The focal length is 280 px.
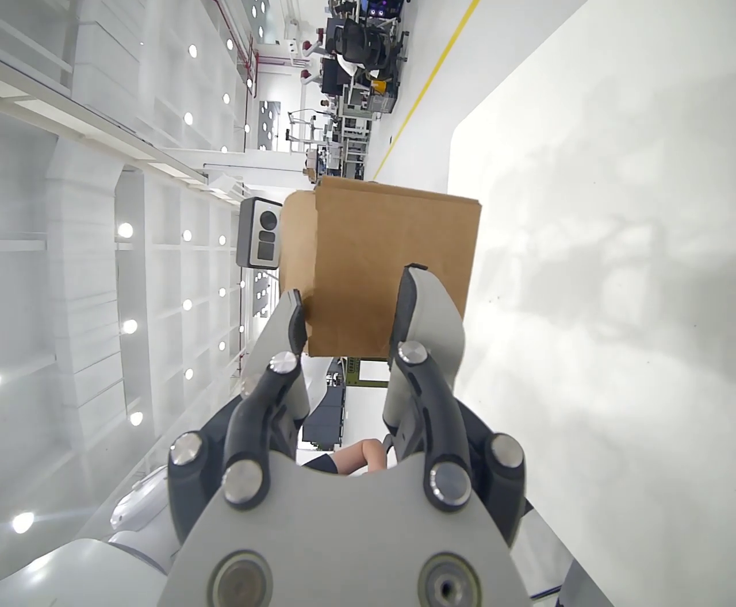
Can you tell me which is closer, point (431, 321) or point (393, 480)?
point (393, 480)

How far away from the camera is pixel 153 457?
13.063 feet

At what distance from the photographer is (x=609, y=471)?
0.238m

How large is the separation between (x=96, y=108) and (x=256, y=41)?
3.821 meters

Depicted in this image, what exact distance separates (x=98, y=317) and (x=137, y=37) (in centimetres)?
384.0

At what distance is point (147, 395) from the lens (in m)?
3.956

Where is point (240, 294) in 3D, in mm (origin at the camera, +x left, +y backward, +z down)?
(2841, -6189, 85)

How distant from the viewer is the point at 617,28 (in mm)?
226

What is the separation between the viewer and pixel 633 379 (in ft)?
0.734

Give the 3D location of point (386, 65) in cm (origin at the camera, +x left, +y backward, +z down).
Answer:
(-20.2, -256.5, -218.1)

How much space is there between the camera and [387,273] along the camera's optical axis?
0.434 feet

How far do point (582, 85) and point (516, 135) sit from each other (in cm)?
11.1

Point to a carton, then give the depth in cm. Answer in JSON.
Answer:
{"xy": [391, 258], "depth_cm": 13.2}

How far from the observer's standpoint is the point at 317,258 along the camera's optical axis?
12.3cm

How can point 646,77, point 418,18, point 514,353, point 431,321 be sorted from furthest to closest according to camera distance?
point 418,18 → point 514,353 → point 646,77 → point 431,321

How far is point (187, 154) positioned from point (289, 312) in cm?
503.0

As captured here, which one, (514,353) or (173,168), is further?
(173,168)

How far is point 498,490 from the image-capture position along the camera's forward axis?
61 millimetres
